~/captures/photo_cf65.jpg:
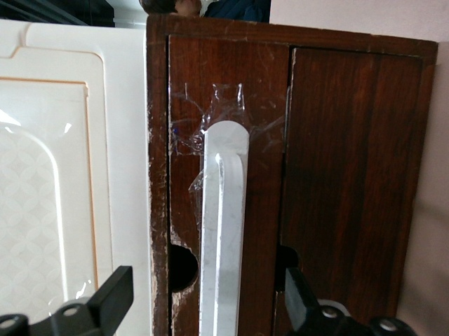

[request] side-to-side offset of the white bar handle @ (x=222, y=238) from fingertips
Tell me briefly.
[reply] Around 0.010 meters right.
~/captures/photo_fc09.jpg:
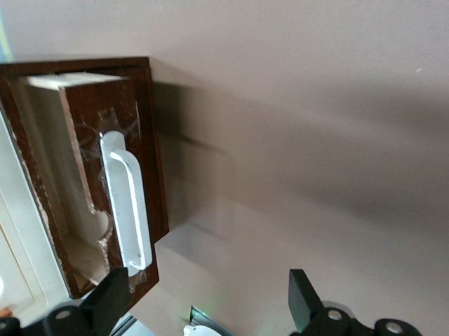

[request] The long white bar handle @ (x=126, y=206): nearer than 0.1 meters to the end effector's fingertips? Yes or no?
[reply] No.
